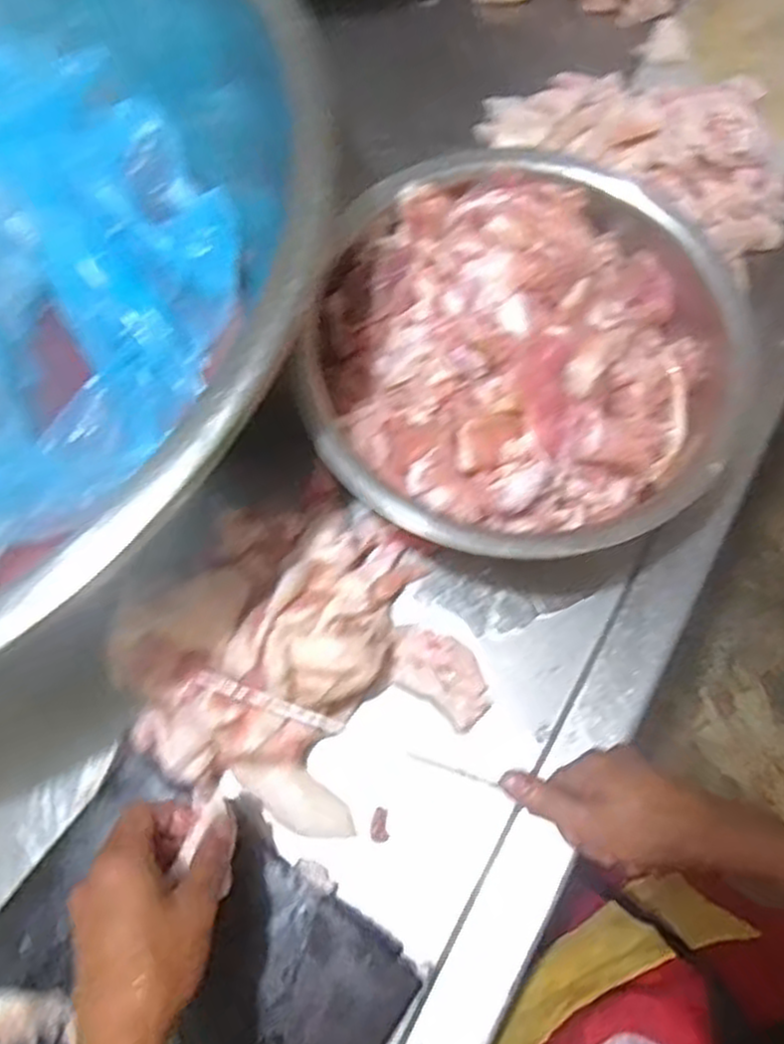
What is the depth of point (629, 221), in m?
0.54
